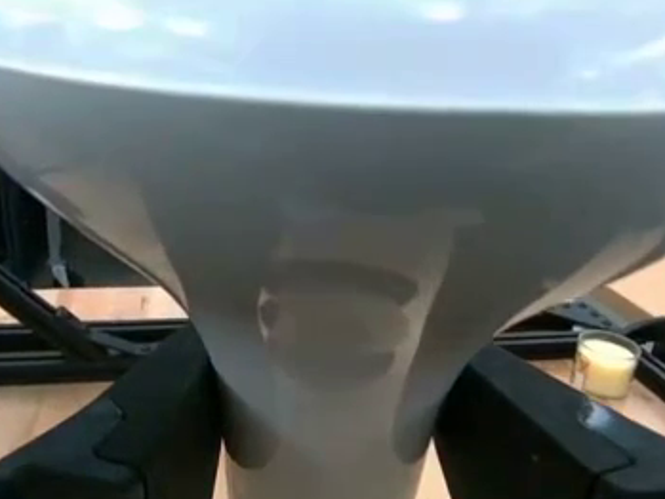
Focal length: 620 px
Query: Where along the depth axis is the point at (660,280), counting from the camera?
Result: 66.2 cm
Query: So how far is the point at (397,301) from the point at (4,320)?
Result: 55.3 cm
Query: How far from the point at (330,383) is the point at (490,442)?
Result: 2.4 cm
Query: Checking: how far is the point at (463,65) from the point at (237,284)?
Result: 3.0 cm
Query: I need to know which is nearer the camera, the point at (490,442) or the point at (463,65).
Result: The point at (463,65)
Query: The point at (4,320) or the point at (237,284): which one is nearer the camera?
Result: The point at (237,284)
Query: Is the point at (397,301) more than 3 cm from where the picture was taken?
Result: Yes
